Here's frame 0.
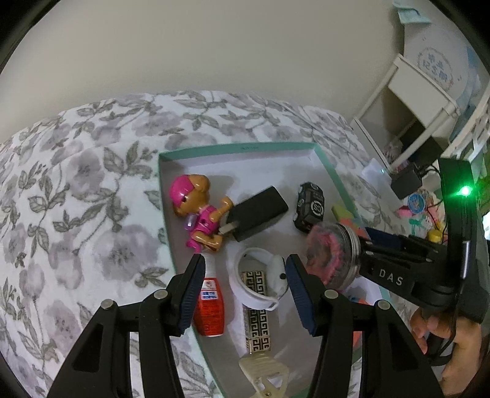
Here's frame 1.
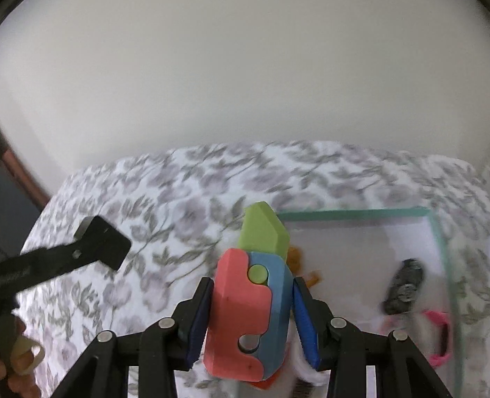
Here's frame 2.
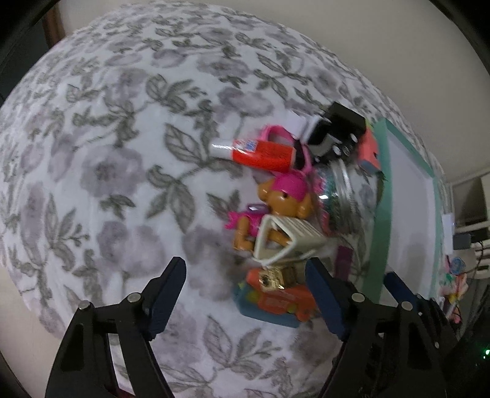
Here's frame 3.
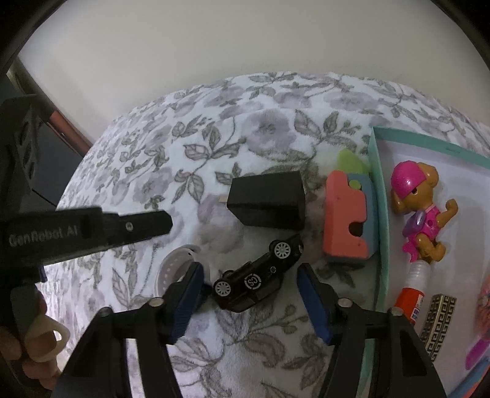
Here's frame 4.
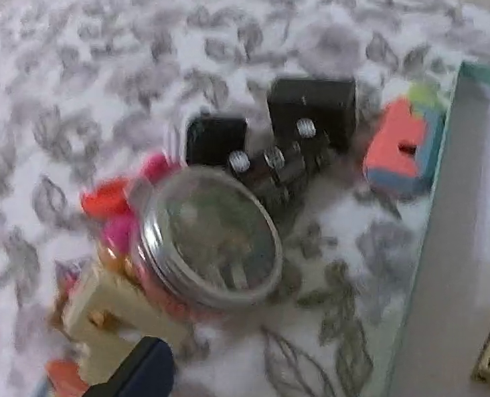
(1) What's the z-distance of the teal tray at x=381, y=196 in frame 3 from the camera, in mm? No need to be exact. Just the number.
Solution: 111
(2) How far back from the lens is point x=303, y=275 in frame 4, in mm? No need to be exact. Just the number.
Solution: 213
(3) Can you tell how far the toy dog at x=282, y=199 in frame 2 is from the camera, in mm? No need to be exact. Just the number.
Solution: 147
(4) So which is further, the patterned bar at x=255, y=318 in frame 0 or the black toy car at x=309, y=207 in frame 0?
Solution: black toy car
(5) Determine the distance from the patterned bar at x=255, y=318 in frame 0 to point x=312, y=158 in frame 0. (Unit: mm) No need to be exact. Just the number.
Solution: 248
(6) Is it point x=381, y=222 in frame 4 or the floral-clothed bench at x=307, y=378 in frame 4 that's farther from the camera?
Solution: point x=381, y=222 in frame 4
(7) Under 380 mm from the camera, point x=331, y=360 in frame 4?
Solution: yes
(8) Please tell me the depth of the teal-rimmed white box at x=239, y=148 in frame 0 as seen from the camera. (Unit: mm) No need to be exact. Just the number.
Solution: 231
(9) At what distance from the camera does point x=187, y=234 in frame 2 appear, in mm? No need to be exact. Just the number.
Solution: 154
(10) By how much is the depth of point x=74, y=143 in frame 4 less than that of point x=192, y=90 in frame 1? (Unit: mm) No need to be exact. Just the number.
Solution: 72
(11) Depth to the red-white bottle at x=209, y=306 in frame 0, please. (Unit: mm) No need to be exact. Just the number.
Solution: 141
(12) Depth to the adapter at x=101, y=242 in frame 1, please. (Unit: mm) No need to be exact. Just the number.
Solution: 132
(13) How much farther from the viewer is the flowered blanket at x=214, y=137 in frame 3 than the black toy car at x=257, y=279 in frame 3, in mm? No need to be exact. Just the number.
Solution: 122
